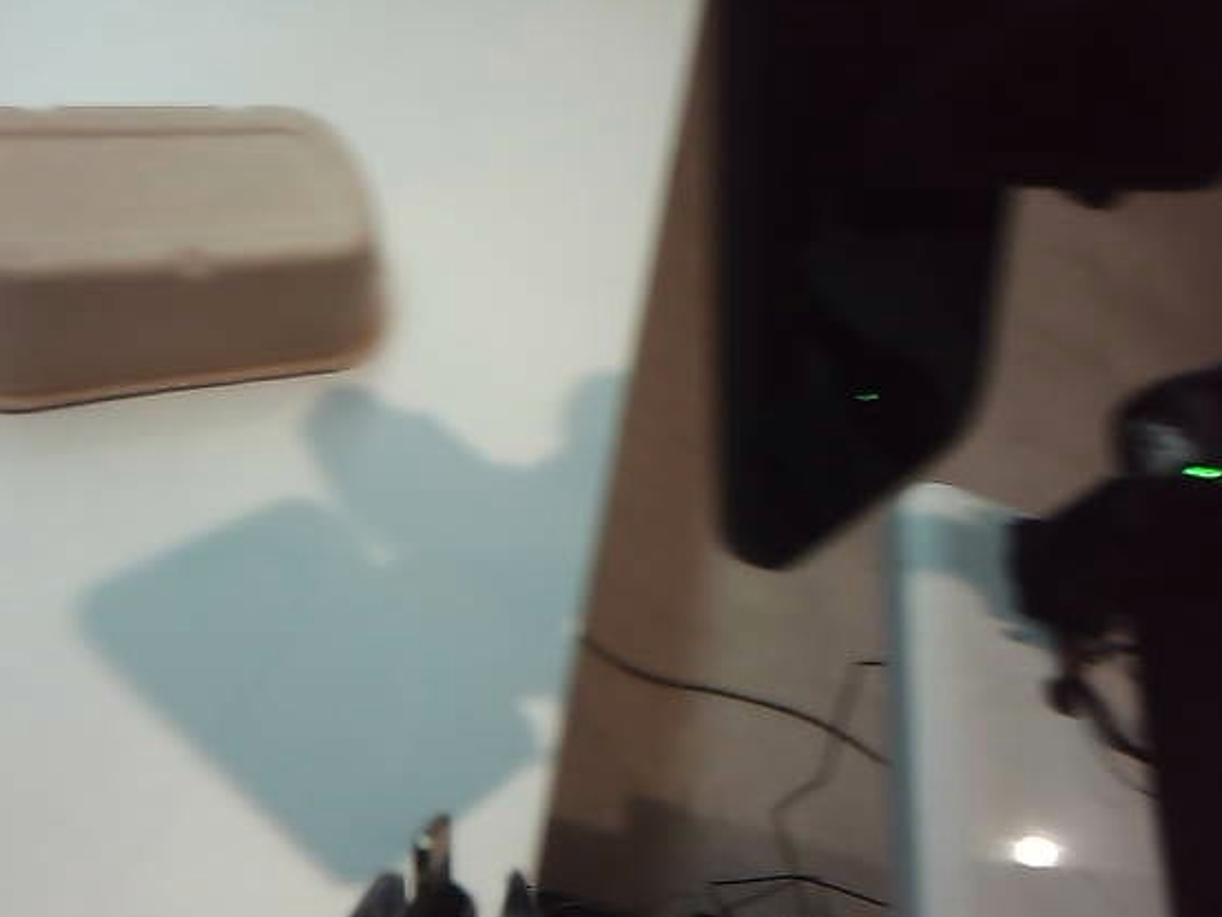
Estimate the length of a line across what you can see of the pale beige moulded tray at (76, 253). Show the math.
Real size ≈ 10.6 cm
Edge pixels: (128, 109), (128, 393)
Apparent size = 393 - 109 = 284 px
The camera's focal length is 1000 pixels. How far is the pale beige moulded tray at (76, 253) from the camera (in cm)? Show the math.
Depth = focal length · real size / apparent size = 1000 · 10.6 / 284 = 37.3 cm
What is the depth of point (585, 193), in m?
0.549
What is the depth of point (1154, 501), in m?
0.434
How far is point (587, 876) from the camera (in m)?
1.146
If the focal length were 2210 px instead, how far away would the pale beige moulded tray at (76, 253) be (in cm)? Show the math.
Depth = focal length · real size / apparent size = 2210 · 10.6 / 284 = 82.5 cm
